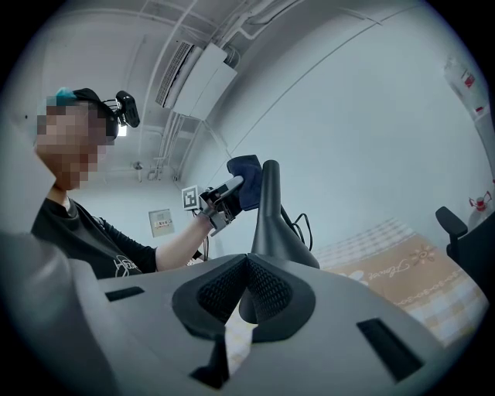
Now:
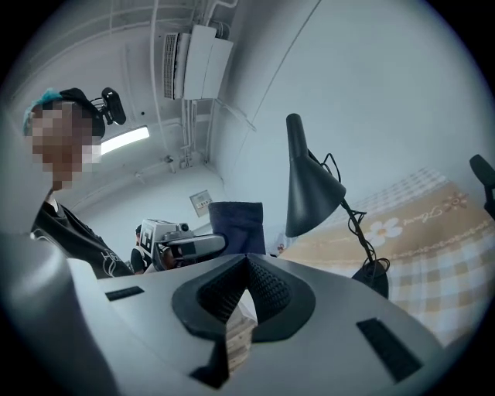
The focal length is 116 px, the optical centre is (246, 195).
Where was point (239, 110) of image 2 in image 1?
[221, 139]
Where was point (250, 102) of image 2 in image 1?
[234, 134]
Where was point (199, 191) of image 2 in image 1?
[160, 208]
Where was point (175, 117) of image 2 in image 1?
[159, 126]
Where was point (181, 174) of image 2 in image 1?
[147, 185]
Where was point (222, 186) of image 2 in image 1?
[186, 208]
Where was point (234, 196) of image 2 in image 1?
hidden
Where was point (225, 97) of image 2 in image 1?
[212, 122]
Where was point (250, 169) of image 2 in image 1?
hidden
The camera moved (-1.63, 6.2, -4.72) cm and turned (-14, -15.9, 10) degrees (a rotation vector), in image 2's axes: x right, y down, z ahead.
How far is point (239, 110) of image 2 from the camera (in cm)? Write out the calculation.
Same point in image 1: (221, 139)
Lens distortion: too large to triangulate
Depth ≈ 157.0 cm
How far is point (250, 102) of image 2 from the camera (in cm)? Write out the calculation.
Same point in image 1: (234, 134)
Lens distortion: too large to triangulate
Depth ≈ 132.9 cm
